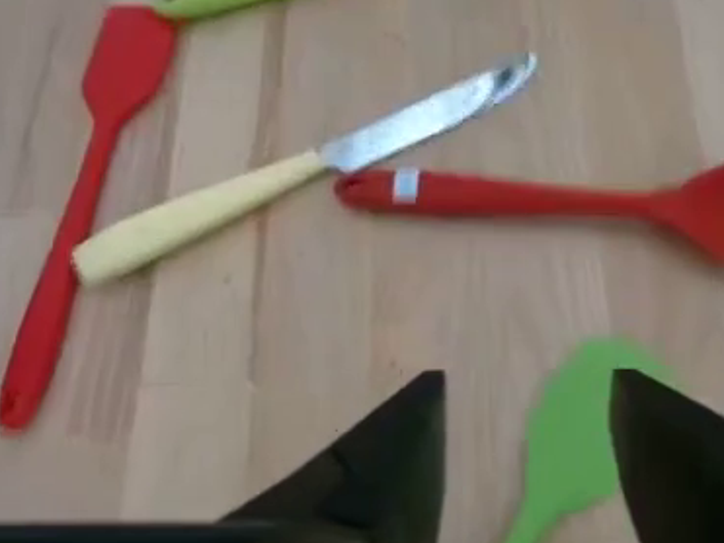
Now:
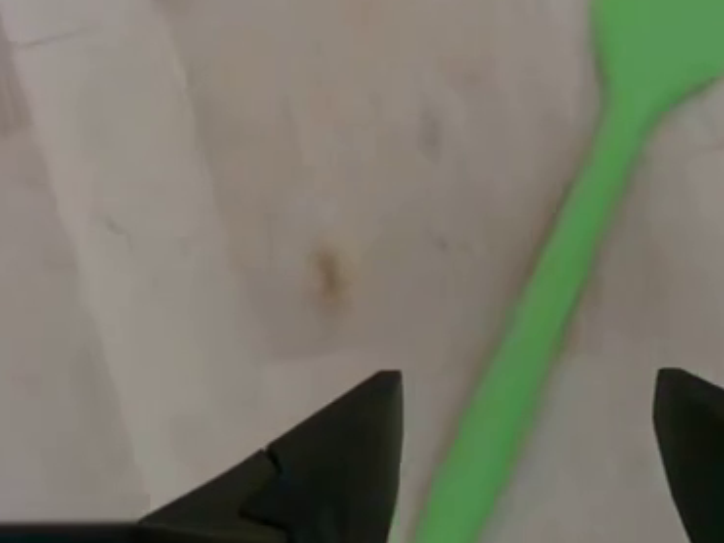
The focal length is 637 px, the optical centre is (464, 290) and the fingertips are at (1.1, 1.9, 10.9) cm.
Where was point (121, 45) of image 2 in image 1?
[213, 399]
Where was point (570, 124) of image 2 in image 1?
[502, 496]
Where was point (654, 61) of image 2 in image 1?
[556, 479]
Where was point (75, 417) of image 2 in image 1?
out of view
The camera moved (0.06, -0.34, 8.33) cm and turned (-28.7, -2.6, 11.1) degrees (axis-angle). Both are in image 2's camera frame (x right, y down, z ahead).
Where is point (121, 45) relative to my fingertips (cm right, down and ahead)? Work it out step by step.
In image 1: (213, 399)
Lens distortion: small
Corrected for the turn = (213, 399) rotated by (28.7, 2.6, -11.1) degrees = (235, 119)
Disparity in x = 235 - 121 = 114 px
Pixels from centre = 235 - 464 = -229 px
Depth = (focal length · move right - pixels from centre · move ahead) / disparity = (637 · 0.06 - (-229) · 8.33) / 114 = (38.22 - (-1907.57)) / 114 = 1945.79 / 114 = 17.1 cm
Right of the camera = (x - centre x) · depth / focal length = (121 - 464) · 17.1 / 637 = -9.2 cm
Down from the camera = (y - centre y) · depth / focal length = (45 - 290) · 17.1 / 637 = -6.6 cm
From the fingertips = (right, down, depth) - fingertips = (-9.2, -6.6, 17.1) - (1.1, 1.9, 10.9) = (-10.3, -8.5, 6.2) cm
Would the fingertips close on that exact spot? no
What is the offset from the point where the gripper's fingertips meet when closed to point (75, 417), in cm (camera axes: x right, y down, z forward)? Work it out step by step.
In image 1: out of view, so can't triangulate
Depth ≈ 18.6 cm
Right of the camera = (x - centre x) · depth / focal length = (75 - 464) · 18.6 / 637 = -11.4 cm
Down from the camera = (y - centre y) · depth / focal length = (417 - 290) · 18.6 / 637 = 3.7 cm
From the fingertips = (right, down, depth) - fingertips = (-11.4, 3.7, 18.6) - (1.1, 1.9, 10.9) = (-12.5, 1.8, 7.7) cm
Would the fingertips close on that exact spot? no
